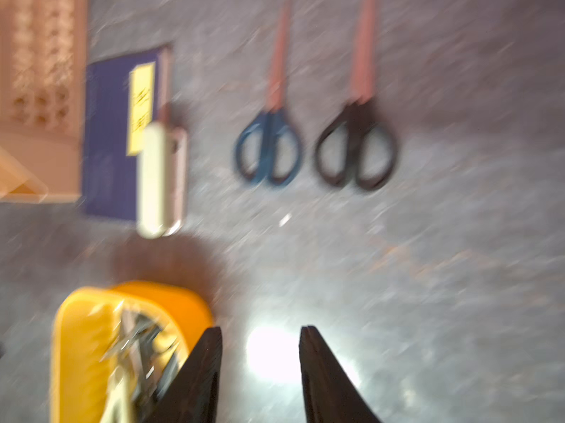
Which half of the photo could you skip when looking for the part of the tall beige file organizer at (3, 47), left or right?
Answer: Right.
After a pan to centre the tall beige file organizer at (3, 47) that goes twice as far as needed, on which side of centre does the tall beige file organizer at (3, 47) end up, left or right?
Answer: Right.
